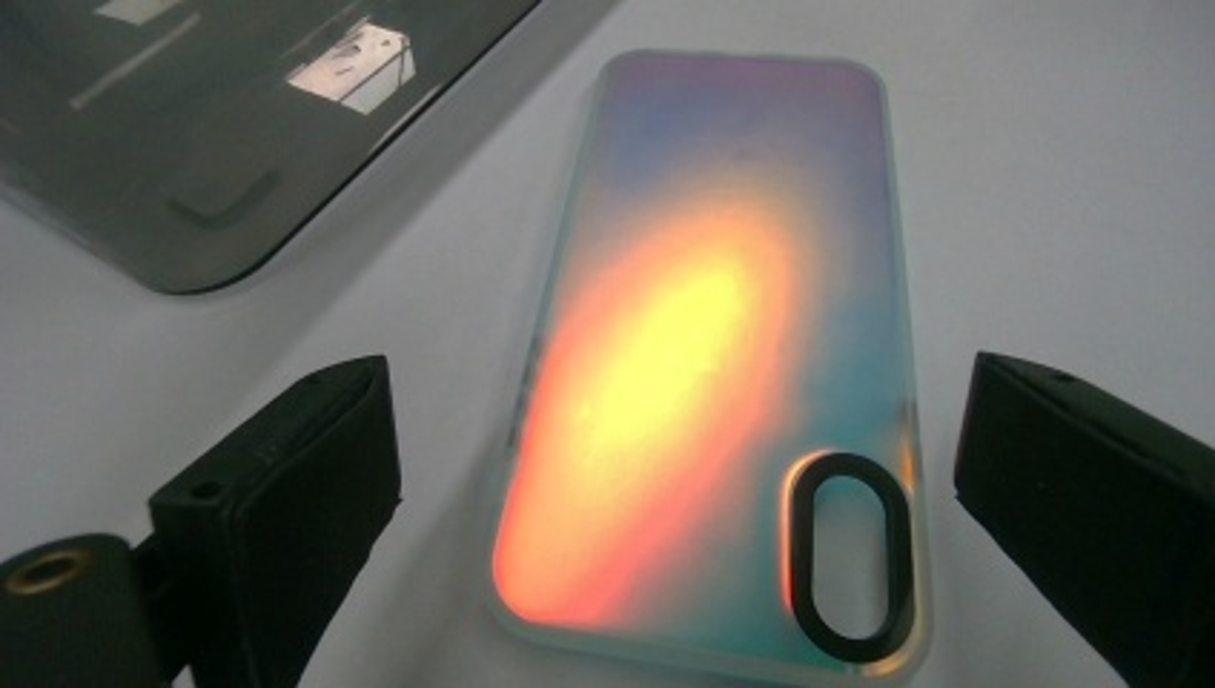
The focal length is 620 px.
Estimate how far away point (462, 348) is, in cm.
13.4
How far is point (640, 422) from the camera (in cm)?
12.2
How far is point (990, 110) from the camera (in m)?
0.166
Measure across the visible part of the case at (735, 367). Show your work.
Actual size ≈ 7.8 cm
Edges: (532, 358), (910, 376)
Size in the image = √((910 - 532)² + (376 - 358)²) = 378 px
